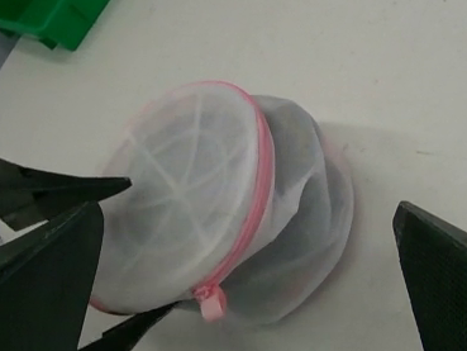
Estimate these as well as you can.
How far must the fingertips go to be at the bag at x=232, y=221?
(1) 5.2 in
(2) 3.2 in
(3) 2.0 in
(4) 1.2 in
1
